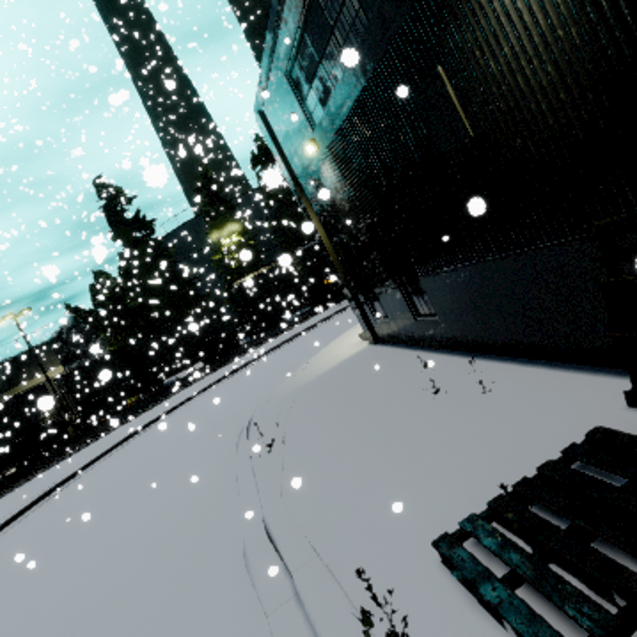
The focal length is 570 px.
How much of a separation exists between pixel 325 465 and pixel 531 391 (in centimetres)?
342

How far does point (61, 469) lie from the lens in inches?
1109

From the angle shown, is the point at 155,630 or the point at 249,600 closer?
the point at 249,600

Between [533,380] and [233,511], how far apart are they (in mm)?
5585

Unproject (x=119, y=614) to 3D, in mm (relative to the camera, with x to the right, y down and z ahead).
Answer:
(-2668, 4069, 8578)

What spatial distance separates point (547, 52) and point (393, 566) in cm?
512

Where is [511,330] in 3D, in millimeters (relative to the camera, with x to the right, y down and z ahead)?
(3128, 190, 8798)

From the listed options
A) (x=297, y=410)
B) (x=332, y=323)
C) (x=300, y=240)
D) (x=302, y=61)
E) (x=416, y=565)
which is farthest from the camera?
(x=300, y=240)

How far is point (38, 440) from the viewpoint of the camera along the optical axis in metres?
38.1

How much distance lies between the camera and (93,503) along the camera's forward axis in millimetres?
17575

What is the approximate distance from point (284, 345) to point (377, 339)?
716 inches

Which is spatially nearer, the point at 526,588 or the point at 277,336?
the point at 526,588

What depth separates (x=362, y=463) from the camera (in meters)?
8.27

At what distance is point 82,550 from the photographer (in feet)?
42.7

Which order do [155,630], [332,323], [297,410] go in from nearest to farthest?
[155,630], [297,410], [332,323]

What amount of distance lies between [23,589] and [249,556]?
7067mm

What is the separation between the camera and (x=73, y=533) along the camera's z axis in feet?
49.5

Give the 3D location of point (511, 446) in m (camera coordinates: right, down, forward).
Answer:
(2.20, 1.42, 6.26)

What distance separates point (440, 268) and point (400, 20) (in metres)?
4.39

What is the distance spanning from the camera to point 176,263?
61.0m

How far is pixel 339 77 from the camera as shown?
10.6 meters

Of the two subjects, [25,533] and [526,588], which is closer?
[526,588]

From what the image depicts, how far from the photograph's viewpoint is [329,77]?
1107cm
